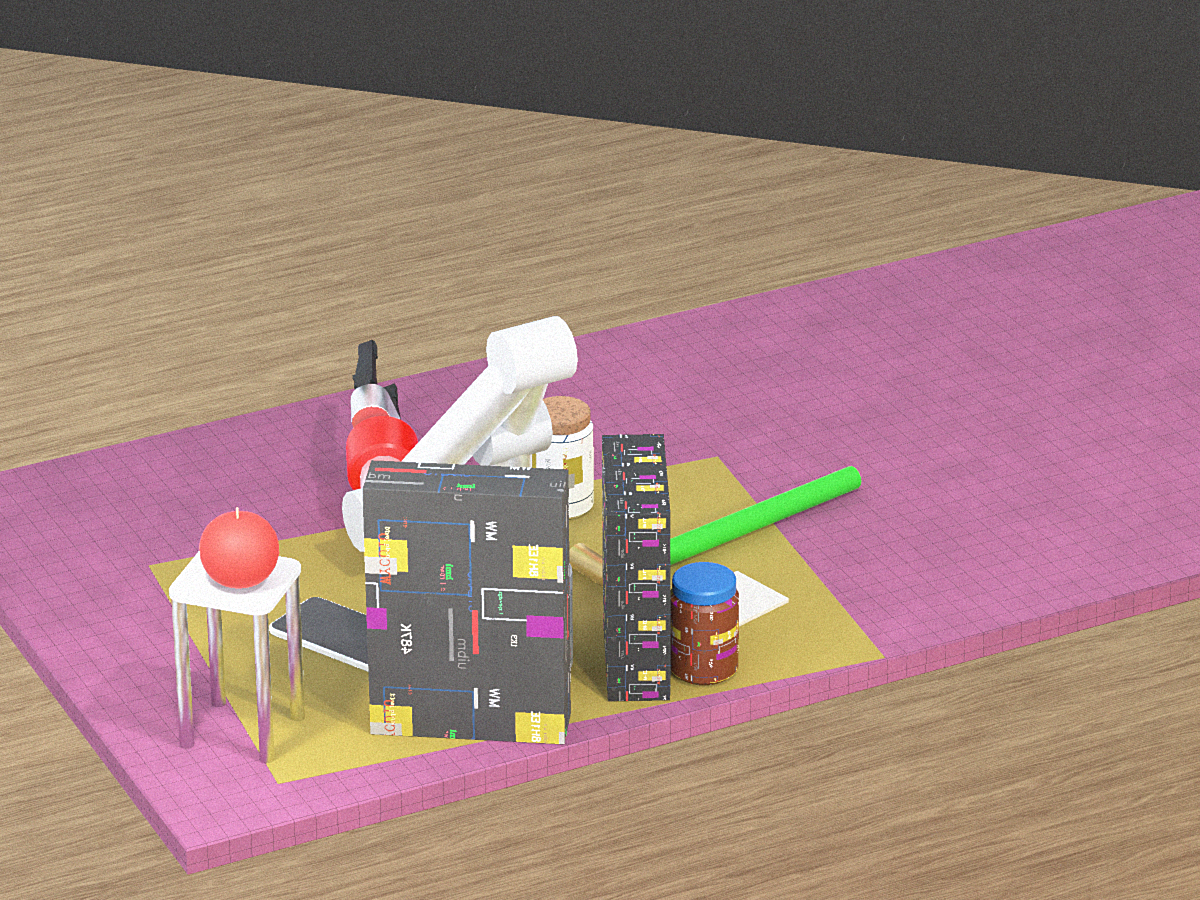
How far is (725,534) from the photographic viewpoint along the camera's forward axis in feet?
16.099

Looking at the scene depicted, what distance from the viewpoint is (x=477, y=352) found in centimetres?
717.7

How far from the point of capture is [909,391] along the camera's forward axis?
5211 millimetres

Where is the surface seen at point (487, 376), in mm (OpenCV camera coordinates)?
(-112, -73, 4736)

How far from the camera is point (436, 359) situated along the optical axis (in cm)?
715.9

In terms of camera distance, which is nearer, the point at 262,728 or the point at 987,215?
the point at 262,728

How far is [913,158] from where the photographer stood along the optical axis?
7.760 m

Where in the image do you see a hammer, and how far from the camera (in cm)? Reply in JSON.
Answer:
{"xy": [735, 521], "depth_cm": 491.6}

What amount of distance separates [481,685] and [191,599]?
29.2cm

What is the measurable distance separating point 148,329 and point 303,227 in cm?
40.8

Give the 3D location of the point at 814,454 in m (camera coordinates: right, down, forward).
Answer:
(0.228, 0.005, 5.088)

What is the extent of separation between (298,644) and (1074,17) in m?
3.276

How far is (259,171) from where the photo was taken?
7730 mm

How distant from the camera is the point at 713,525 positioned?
4.905m

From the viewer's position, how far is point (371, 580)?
14.832ft

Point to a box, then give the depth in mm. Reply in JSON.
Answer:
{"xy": [636, 567], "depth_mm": 4582}

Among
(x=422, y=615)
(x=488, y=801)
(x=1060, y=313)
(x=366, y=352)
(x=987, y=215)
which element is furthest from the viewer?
(x=987, y=215)

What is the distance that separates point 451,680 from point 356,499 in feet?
1.059

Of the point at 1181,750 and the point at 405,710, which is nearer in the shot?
the point at 405,710
